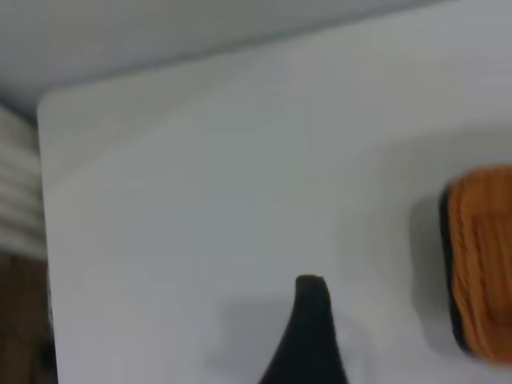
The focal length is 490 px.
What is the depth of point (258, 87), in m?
0.695
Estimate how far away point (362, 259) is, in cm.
62.0
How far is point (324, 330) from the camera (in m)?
0.099
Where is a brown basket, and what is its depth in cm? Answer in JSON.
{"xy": [484, 273], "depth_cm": 55.6}
